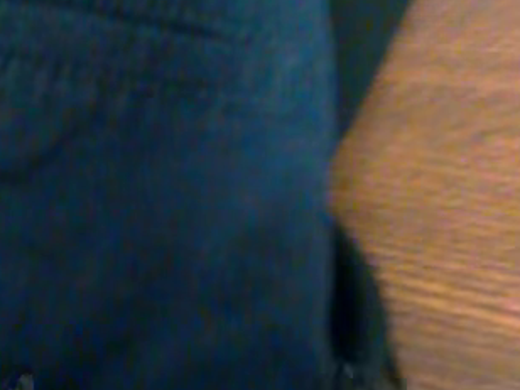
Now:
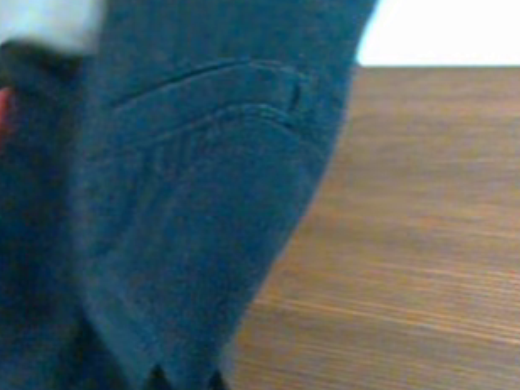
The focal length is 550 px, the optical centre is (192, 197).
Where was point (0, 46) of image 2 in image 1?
out of view
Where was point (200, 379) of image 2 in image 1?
on the gripper
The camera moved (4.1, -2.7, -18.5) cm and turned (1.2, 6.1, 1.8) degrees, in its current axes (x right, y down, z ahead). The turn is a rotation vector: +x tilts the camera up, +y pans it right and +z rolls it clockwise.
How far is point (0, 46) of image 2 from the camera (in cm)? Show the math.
Match in image 1: out of view, so can't triangulate
Depth ≈ 37.7 cm
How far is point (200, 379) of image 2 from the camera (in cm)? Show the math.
Match in image 1: it moves with the camera, so can't triangulate
Depth ≈ 8.4 cm
